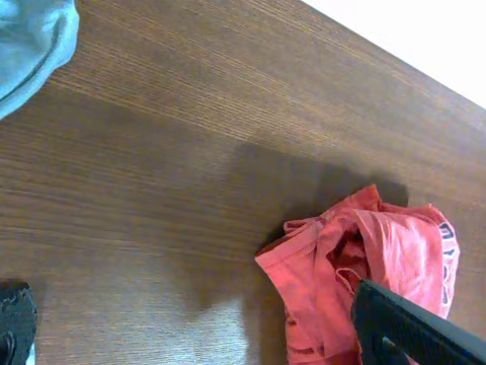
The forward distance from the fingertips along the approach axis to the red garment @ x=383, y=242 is 13 centimetres.
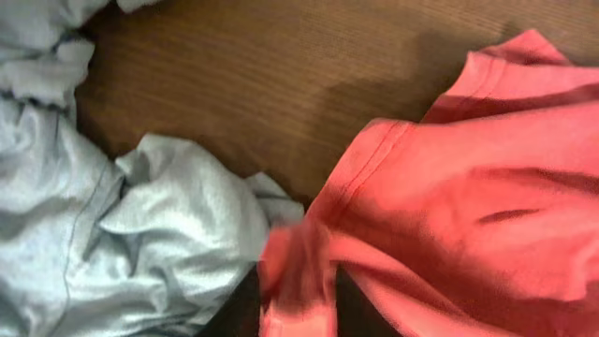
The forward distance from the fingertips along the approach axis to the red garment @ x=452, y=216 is 7 centimetres.
